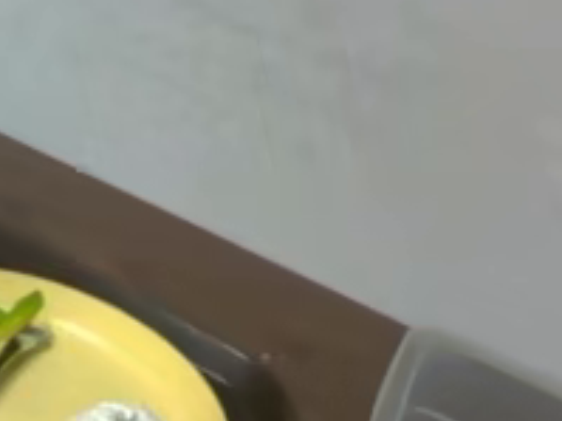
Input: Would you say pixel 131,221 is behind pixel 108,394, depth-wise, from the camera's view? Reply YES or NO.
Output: YES
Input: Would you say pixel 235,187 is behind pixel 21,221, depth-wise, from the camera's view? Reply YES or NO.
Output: YES
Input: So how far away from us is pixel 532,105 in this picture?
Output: roughly 0.585 m
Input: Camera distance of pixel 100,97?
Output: roughly 0.656 m
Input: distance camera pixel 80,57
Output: roughly 0.653 m
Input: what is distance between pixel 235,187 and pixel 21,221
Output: roughly 0.156 m
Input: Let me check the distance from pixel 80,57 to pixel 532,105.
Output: roughly 0.295 m
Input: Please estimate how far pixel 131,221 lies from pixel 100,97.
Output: roughly 0.098 m
